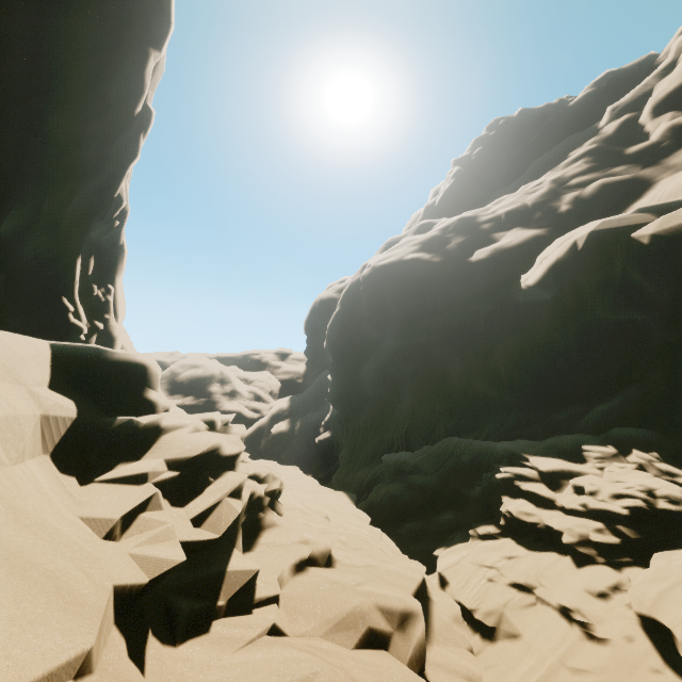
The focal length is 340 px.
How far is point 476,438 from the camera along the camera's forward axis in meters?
24.0

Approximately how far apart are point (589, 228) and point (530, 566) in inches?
690

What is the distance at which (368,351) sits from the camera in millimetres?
46281

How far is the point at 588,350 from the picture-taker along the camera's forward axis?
66.4 feet

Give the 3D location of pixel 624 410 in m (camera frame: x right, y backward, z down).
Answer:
(14.14, -16.98, 3.48)

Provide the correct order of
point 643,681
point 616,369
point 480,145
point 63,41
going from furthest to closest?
point 480,145 → point 616,369 → point 63,41 → point 643,681

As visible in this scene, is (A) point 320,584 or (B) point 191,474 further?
(A) point 320,584

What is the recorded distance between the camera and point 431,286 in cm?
3506

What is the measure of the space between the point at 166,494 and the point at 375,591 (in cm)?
389

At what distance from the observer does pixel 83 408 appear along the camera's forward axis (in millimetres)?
4648

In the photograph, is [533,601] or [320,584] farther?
[533,601]

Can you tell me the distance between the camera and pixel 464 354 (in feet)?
93.6

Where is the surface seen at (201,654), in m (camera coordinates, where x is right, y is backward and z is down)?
(-1.41, -3.46, 3.19)

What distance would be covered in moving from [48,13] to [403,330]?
30.7 meters

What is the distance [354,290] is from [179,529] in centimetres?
4560

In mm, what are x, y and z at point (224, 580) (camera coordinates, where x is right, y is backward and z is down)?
(-1496, -4371, 3067)

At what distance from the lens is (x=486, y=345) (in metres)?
26.6

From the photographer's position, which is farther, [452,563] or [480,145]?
[480,145]

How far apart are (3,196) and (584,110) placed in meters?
66.4

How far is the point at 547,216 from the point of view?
1273 inches

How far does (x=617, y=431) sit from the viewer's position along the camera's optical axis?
15.7 m

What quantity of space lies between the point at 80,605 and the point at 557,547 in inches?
602

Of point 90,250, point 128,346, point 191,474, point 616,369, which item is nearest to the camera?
point 191,474
